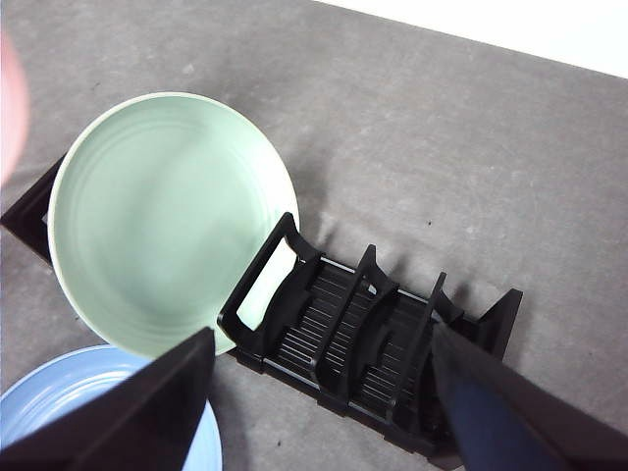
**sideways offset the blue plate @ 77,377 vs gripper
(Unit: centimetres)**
Left: 20.0 centimetres.

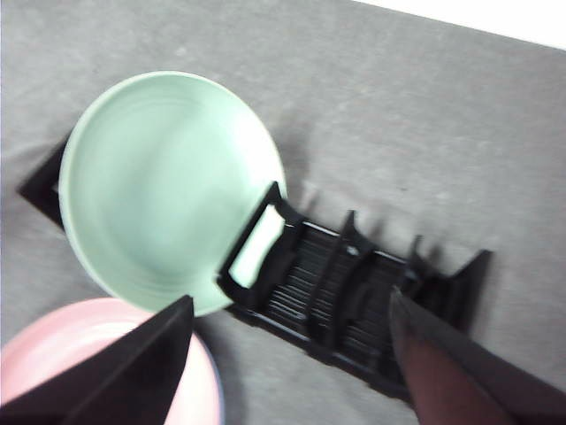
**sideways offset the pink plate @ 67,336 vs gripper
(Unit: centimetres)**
Left: 20.3 centimetres.

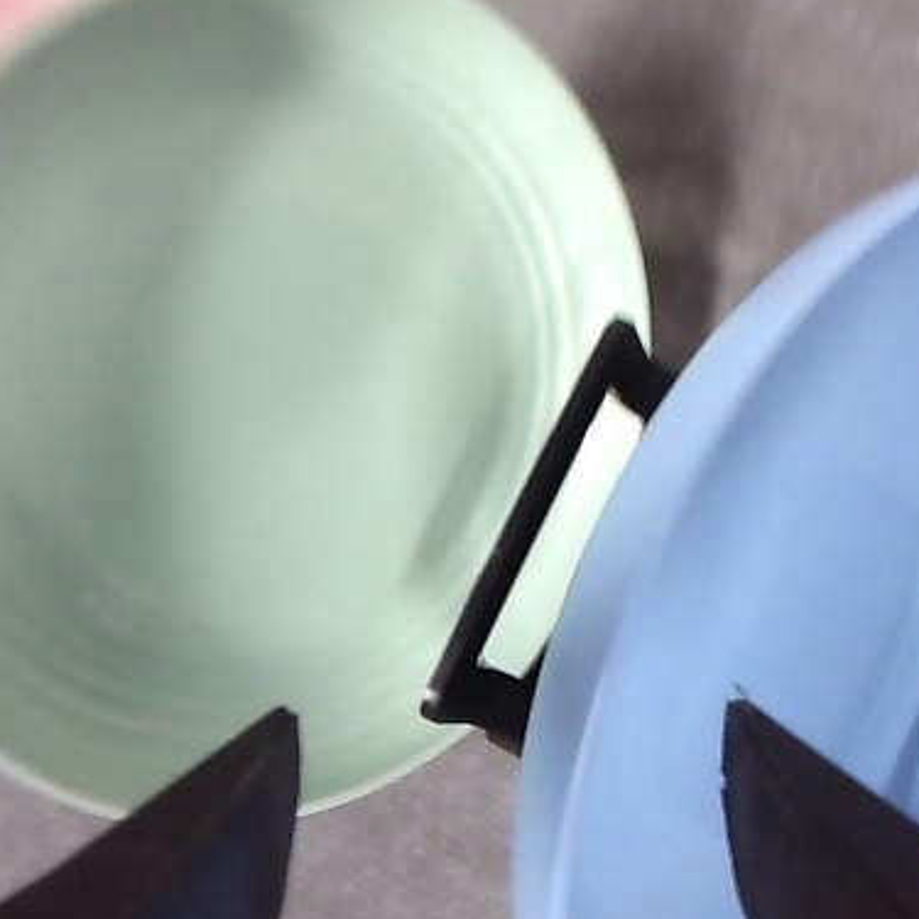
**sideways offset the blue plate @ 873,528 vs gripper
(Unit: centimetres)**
Right: 8.1 centimetres.

